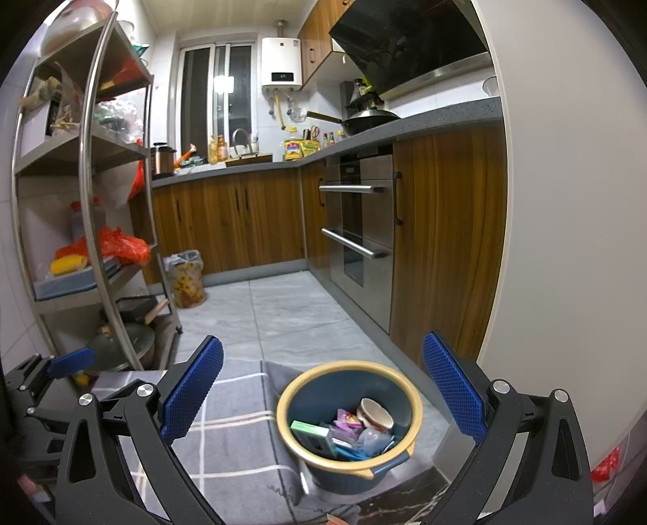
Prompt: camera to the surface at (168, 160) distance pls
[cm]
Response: 142.8cm

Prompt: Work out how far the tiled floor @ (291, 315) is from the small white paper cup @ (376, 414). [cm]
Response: 82.2cm

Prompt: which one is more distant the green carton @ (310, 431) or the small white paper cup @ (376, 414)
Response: the small white paper cup

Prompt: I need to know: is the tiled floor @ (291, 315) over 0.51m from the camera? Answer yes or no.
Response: yes

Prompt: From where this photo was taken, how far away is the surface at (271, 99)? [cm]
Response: 182.9cm

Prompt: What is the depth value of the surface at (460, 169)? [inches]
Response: 16.9in

